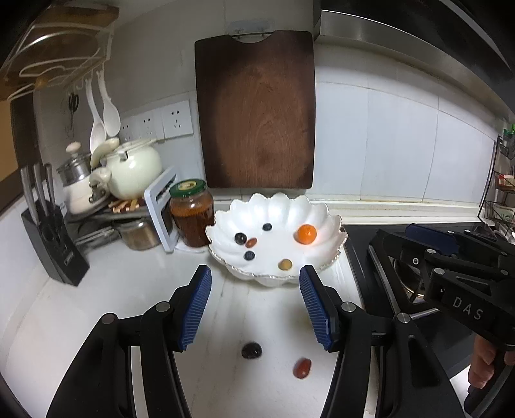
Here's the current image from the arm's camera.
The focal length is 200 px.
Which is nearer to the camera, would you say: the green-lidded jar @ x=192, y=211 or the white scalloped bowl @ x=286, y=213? the green-lidded jar
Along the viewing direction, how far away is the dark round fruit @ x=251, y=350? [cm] 23.1 cm
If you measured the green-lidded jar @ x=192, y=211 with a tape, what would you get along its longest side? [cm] 15.8 cm
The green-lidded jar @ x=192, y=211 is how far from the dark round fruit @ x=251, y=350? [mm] 290 mm
